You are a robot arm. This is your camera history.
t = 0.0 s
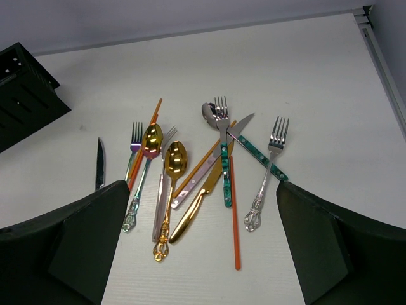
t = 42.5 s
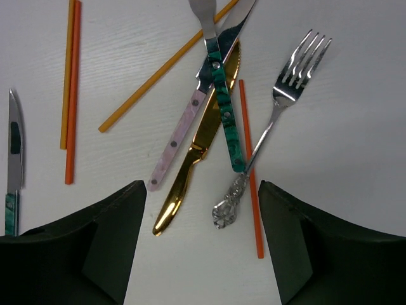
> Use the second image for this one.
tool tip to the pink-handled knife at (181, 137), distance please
10.6 centimetres
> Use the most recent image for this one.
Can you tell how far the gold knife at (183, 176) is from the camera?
25.7 centimetres
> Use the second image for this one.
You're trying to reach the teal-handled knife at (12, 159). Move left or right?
left
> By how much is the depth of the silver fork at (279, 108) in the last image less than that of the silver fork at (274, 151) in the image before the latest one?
19.9 centimetres
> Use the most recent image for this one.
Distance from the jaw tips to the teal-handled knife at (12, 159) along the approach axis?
9.2 centimetres
